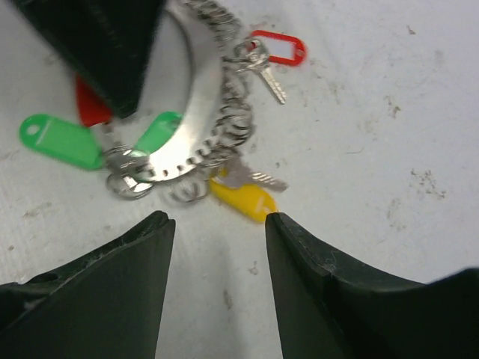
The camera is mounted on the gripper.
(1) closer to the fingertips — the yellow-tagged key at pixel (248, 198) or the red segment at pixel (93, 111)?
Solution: The yellow-tagged key.
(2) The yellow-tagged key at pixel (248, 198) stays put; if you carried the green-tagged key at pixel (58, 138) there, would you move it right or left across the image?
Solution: Right.
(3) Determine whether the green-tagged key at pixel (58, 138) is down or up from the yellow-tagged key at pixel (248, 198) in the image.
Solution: Up.
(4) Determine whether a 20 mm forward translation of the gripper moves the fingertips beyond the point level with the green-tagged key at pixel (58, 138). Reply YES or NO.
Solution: NO.
